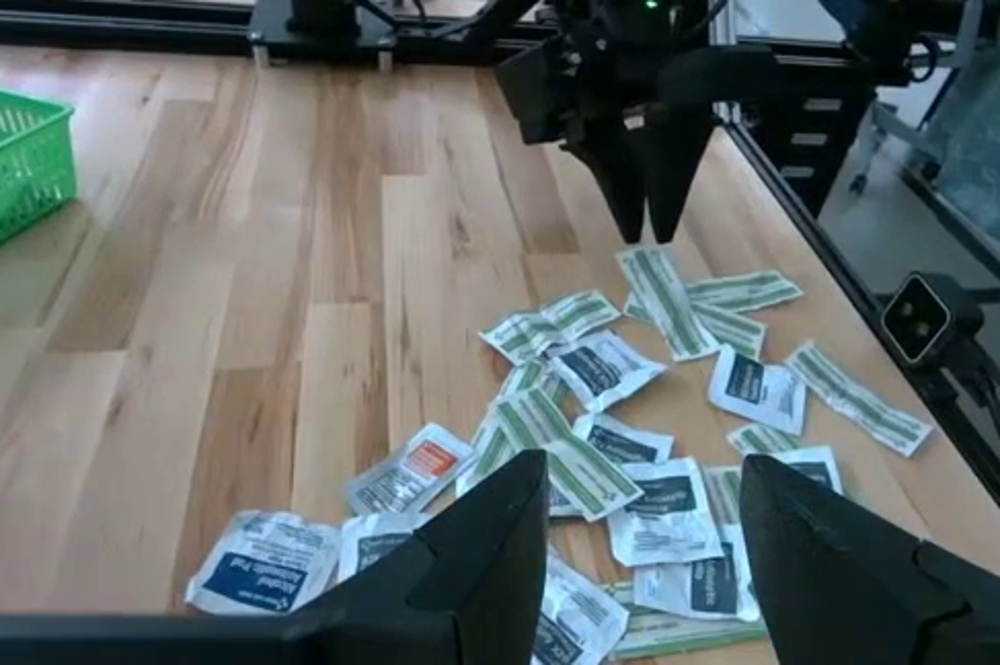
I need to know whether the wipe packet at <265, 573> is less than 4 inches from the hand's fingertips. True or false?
False
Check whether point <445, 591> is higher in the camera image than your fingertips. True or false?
False
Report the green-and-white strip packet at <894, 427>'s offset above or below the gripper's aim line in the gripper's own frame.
Down by 4.2 inches
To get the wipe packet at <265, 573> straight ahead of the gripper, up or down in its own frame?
Down
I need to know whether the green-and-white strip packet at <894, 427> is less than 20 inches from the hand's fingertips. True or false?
True
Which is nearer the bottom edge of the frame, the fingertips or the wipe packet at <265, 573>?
The wipe packet at <265, 573>
